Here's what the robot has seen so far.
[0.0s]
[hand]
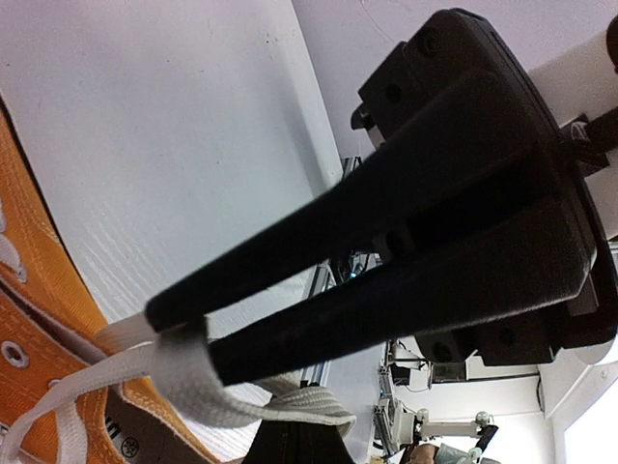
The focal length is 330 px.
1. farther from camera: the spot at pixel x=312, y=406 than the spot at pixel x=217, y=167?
No.
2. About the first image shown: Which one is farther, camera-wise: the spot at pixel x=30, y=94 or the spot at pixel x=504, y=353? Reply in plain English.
The spot at pixel x=30, y=94 is the more distant one.
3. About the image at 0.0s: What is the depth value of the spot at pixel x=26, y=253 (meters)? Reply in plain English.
Maybe 0.080 m.
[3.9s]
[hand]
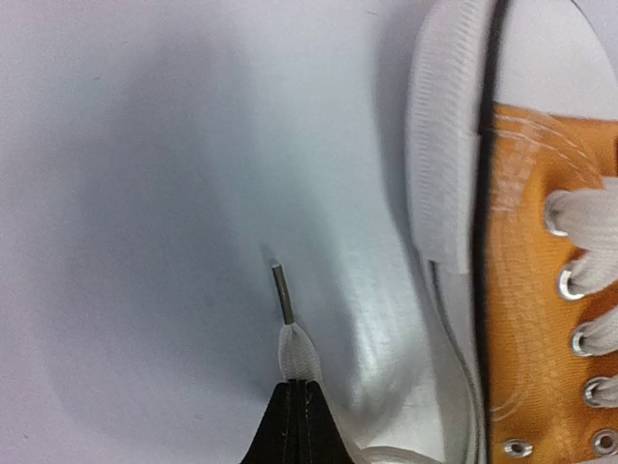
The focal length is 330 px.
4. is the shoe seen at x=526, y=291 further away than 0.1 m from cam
No.
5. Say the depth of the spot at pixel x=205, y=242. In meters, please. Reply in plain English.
0.090 m, roughly.
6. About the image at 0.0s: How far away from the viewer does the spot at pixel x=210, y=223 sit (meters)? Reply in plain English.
0.243 m.
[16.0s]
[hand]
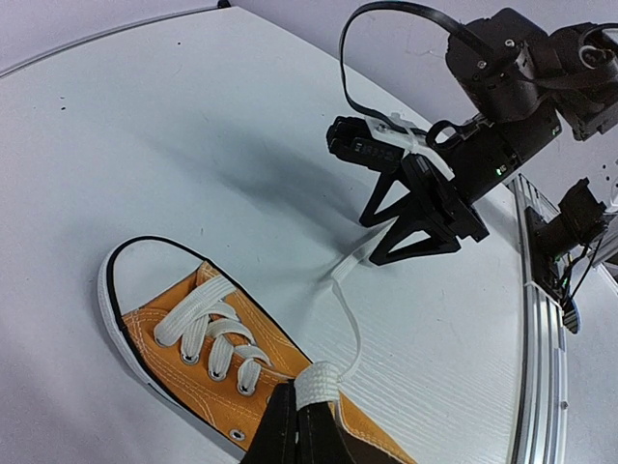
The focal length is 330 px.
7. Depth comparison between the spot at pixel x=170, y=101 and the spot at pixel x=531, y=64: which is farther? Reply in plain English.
The more distant is the spot at pixel x=170, y=101.
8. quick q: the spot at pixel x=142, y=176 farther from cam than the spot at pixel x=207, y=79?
No.
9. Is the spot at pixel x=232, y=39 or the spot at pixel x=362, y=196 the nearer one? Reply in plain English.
The closer one is the spot at pixel x=362, y=196.
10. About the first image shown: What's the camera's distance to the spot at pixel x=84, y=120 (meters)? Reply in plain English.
Approximately 0.142 m.
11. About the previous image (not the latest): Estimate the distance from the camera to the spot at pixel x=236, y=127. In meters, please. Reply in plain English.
Its depth is about 0.089 m.
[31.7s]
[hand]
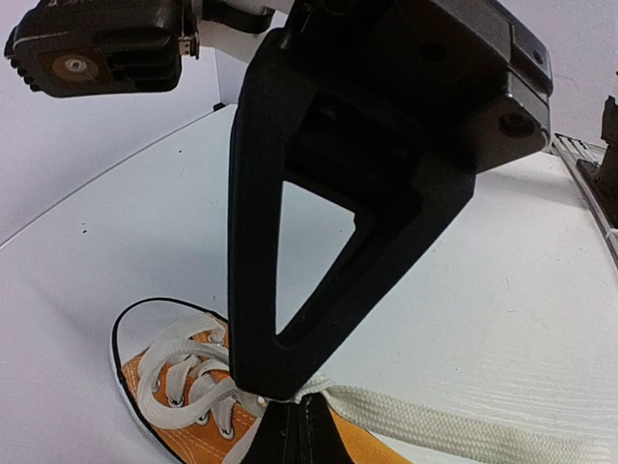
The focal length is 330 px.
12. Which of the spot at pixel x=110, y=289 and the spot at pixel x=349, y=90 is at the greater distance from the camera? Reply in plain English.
The farther one is the spot at pixel x=110, y=289.
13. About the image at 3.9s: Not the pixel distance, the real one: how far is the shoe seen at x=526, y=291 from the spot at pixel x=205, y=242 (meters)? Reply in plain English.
Roughly 0.083 m in a straight line.
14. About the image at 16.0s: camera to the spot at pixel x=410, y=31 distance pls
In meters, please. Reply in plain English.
I'd say 0.514 m.
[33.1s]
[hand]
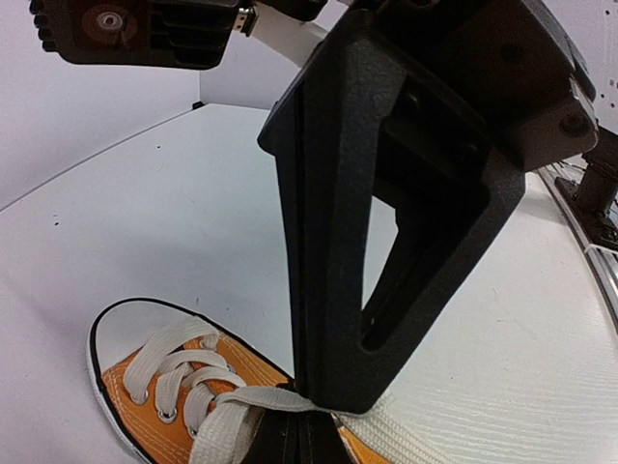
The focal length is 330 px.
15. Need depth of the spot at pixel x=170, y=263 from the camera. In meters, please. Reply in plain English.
The camera is 0.260 m from the spot at pixel x=170, y=263.
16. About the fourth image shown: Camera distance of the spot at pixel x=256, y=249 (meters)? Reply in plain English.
Roughly 0.073 m from the viewpoint.
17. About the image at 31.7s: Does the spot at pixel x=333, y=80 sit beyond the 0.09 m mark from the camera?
No.
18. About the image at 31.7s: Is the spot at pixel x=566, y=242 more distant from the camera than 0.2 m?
Yes.
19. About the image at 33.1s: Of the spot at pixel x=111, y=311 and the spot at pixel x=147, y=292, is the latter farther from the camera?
Yes.
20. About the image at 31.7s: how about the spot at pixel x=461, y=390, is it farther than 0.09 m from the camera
Yes.
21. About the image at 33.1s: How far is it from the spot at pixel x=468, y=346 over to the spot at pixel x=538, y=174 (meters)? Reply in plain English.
Roughly 0.480 m in a straight line.
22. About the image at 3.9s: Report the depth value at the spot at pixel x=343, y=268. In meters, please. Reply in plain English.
Around 0.094 m.
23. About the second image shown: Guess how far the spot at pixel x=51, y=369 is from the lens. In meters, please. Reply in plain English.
The camera is 0.088 m from the spot at pixel x=51, y=369.
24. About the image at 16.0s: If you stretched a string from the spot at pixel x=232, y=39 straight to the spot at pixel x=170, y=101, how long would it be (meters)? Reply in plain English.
It comes to 0.227 m.
